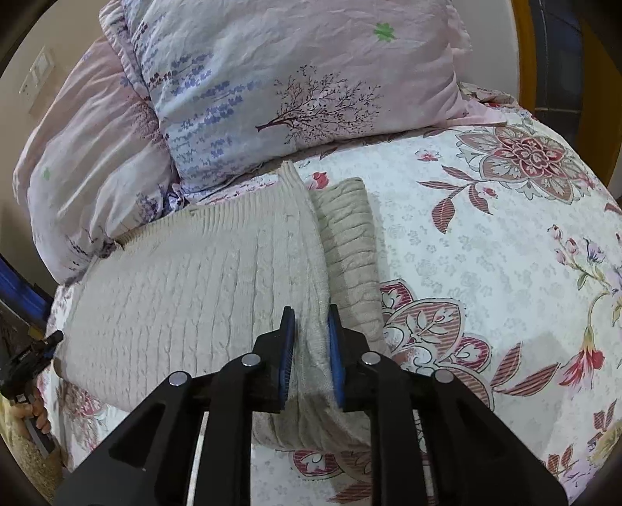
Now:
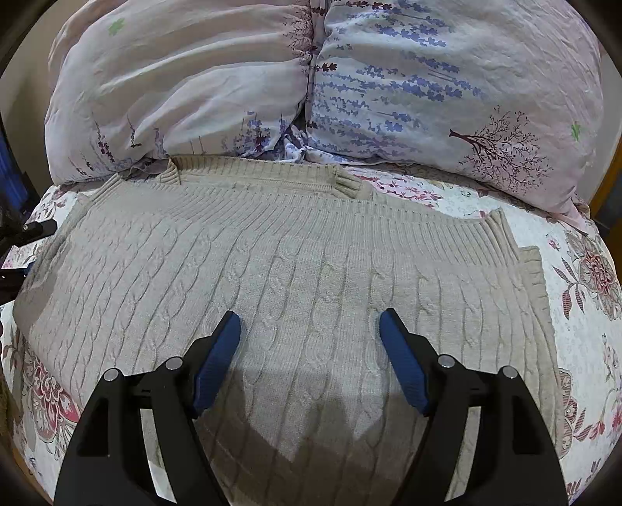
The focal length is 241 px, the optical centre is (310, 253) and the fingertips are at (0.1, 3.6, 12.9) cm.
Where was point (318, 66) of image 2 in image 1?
[165, 137]
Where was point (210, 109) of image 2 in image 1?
[117, 203]
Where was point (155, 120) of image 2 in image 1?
[95, 222]
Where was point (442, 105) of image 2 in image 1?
[236, 114]
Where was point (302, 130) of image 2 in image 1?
[180, 184]
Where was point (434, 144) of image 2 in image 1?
[252, 145]
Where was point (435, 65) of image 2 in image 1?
[213, 92]
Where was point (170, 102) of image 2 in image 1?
[98, 208]
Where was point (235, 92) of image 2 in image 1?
[125, 186]
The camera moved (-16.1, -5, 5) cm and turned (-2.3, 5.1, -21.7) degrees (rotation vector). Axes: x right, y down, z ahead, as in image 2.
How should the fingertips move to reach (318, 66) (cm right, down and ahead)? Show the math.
Match in image 1: (165, 137)
Lens distortion: too large to triangulate
Depth ≈ 19.2 cm
Right of the camera ≈ 0.9 cm
Down from the camera ≈ -19.1 cm
Offset = (right, down, depth) − fingertips = (0.9, -19.1, 19.2) − (0.1, 3.6, 12.9) = (0.8, -22.7, 6.3) cm
Is that point where the fingertips would close? no
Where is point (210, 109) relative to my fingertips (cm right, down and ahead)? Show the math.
Match in image 1: (117, 203)
Lens distortion: too large to triangulate
Depth ≈ 18.6 cm
Right of the camera ≈ -9.6 cm
Down from the camera ≈ -13.8 cm
Offset = (right, down, depth) − fingertips = (-9.6, -13.8, 18.6) − (0.1, 3.6, 12.9) = (-9.7, -17.4, 5.7) cm
Is that point where the fingertips would close? no
